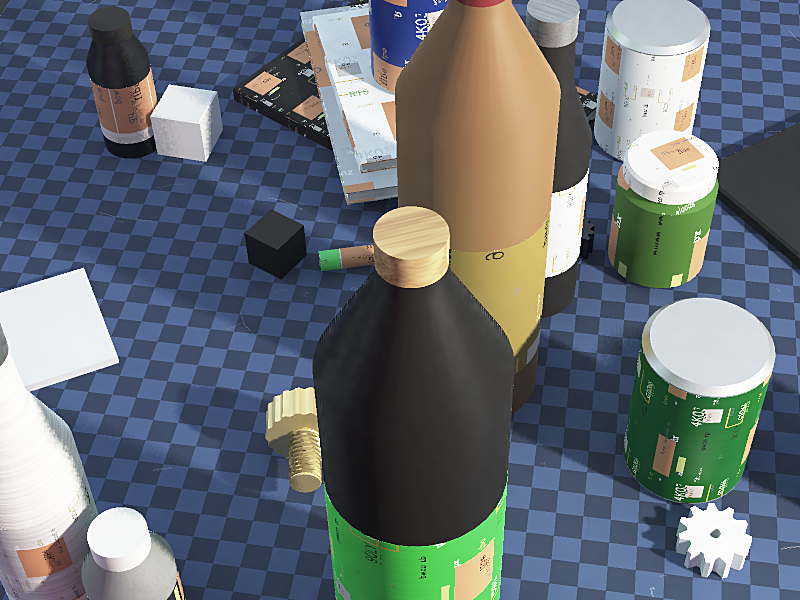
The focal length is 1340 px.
Camera distance of the battery @ [346, 257]? (in cm) Roughly is fine. Tell me briefly. Roughly 94 cm.
Camera distance of the spot at [523, 379]? (in cm) Roughly is fine. Tell me briefly. Roughly 84 cm.
Camera distance of the bottle @ [128, 560]? (in cm) Roughly is fine. Tell me briefly. Roughly 67 cm.
Camera distance of the cube @ [187, 123]? (in cm) Roughly is fine. Tell me briefly. Roughly 100 cm.
Camera distance of the can @ [649, 71]? (in cm) Roughly is fine. Tell me briefly. Roughly 95 cm.
Camera distance of the spot at [680, 351]? (in cm) Roughly is fine. Tell me briefly. Roughly 74 cm.
